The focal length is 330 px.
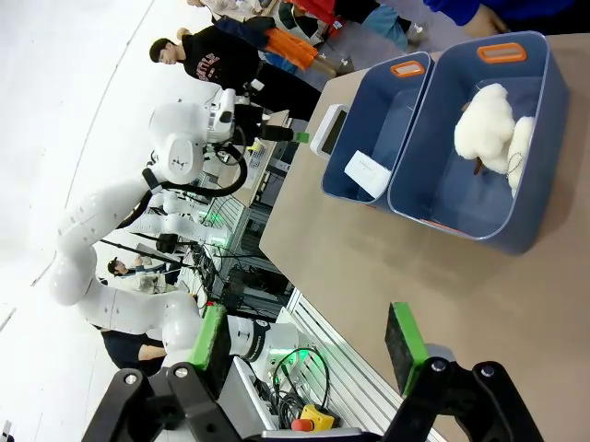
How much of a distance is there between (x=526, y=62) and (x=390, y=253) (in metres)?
0.381

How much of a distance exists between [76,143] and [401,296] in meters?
4.385

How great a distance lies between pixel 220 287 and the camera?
202.3 centimetres

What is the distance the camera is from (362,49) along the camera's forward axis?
3.110 meters

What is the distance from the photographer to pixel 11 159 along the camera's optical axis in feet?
10.268

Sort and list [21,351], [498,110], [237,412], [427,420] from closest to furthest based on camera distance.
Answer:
[427,420], [498,110], [237,412], [21,351]

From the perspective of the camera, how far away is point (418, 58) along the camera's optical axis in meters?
0.499

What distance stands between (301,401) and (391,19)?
102.27 inches

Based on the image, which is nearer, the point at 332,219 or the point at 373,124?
the point at 373,124

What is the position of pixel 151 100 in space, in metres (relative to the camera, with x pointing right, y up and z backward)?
(-1.858, 1.614, -3.815)

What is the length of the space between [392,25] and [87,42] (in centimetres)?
372.5

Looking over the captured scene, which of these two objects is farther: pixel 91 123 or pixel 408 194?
pixel 91 123

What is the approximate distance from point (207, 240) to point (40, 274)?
109.53 inches

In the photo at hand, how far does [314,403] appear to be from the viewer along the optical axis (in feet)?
2.515

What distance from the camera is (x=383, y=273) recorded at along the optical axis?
1.807 ft

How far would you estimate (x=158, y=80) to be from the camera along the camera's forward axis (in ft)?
12.446

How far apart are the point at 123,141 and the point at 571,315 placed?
14.659 feet

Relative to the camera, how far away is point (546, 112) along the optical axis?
277 mm

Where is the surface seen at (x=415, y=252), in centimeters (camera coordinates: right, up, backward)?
(18.7, -4.2, -50.4)

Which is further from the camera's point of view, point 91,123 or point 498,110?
point 91,123

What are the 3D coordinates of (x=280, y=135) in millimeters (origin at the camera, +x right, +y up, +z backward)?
(-34, 196, -704)

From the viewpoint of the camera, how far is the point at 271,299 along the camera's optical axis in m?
2.549

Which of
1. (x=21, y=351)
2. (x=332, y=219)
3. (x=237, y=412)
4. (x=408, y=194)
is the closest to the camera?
(x=408, y=194)
